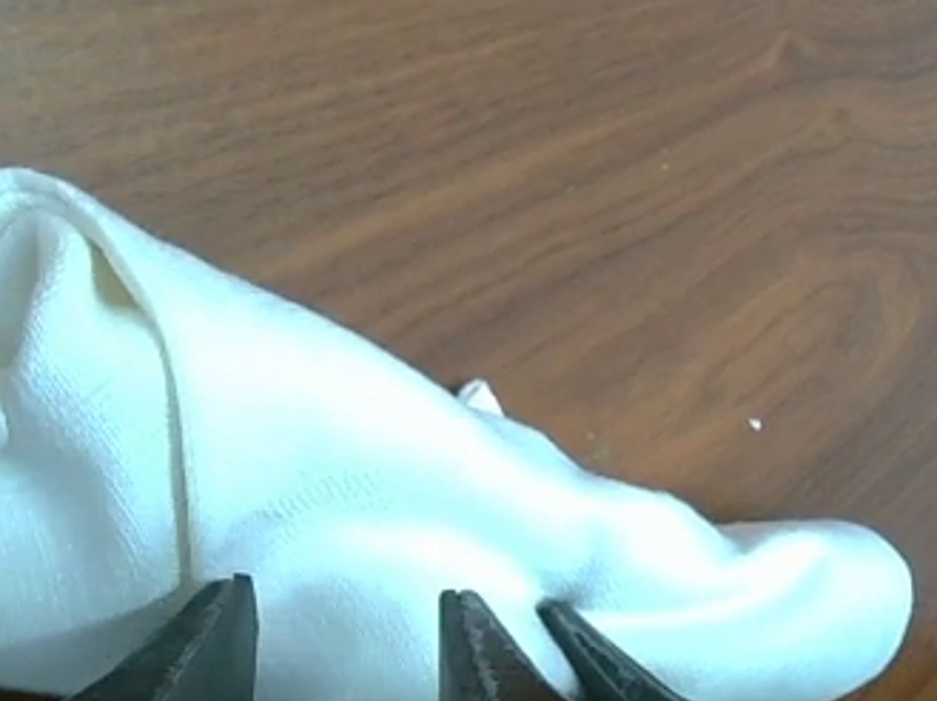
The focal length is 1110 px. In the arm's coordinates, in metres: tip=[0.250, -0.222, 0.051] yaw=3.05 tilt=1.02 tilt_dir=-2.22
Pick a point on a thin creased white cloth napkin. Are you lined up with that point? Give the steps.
Thin creased white cloth napkin: at (75, 426)
Spot straight below the gripper: (271, 594)
Error right in the picture ~ -0.028 m
Error up in the picture ~ 0.025 m
Picture right, in the arm's axes = (cos(yaw), sin(yaw)) = (cos(3.05), sin(3.05)) = (-0.996, 0.091)
Picture up, in the arm's axes = (-sin(yaw), cos(yaw)) = (-0.091, -0.996)
Move = error right * picture right + error up * picture up = -0.028 * (-0.996, 0.091) + 0.025 * (-0.091, -0.996) = (0.026, -0.027) m
New position = tip + move = (0.250, -0.222) + (0.026, -0.027) = (0.276, -0.249) m
Length of the move = sqrt(0.026**2 + (-0.027)**2) = 0.037 m
Lined up (within 0.02 m)? 0.037 >= 0.02, so no
